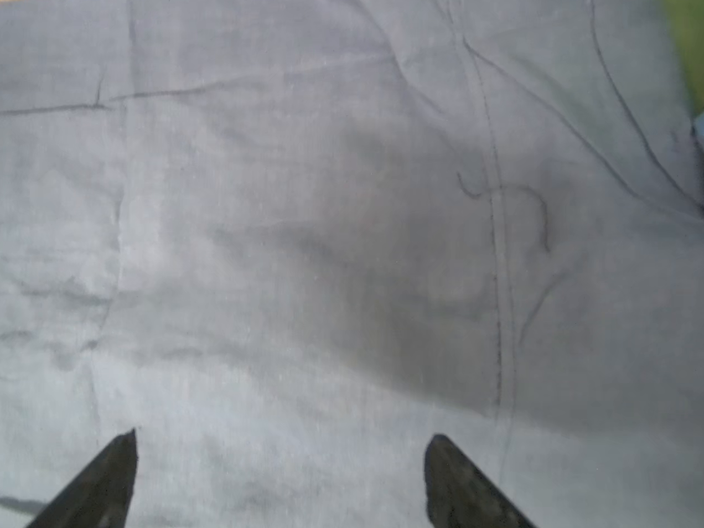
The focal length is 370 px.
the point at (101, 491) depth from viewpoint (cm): 7.0
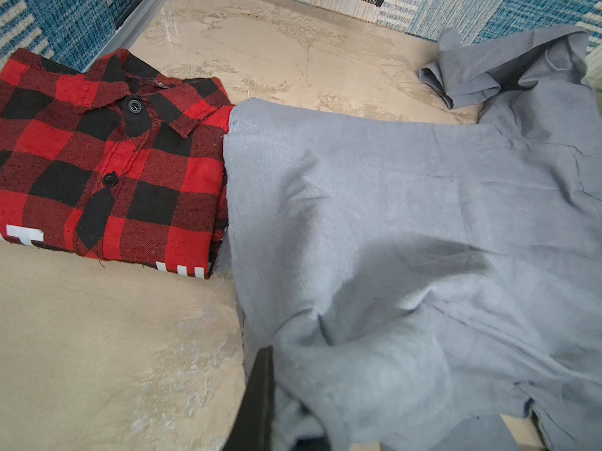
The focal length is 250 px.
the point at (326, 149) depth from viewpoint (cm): 31.3
